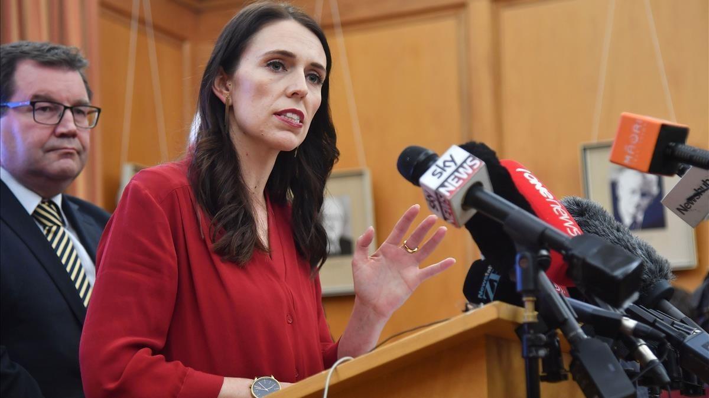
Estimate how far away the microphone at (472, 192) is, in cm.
156.1
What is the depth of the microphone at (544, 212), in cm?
167.8
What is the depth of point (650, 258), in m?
1.838
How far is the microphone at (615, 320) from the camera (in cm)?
161.1
